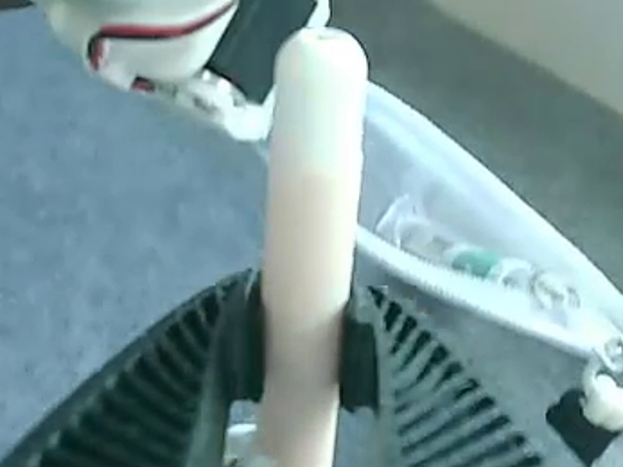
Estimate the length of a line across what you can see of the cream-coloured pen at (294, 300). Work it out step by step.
True size ~ 1.2 cm
Edges: (261, 297), (347, 305)
Apparent size = sqrt((347 - 261)**2 + (305 - 297)**2) = 86 px
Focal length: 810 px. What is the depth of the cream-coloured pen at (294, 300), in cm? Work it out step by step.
Distance from the camera = focal length * true size / apparent size = 810 * 1.2 / 86 = 11.3 cm
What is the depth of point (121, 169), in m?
0.462
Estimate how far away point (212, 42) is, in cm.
17.5
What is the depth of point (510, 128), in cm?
54.1
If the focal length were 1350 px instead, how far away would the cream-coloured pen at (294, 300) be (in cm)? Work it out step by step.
Distance from the camera = focal length * true size / apparent size = 1350 * 1.2 / 86 = 18.8 cm
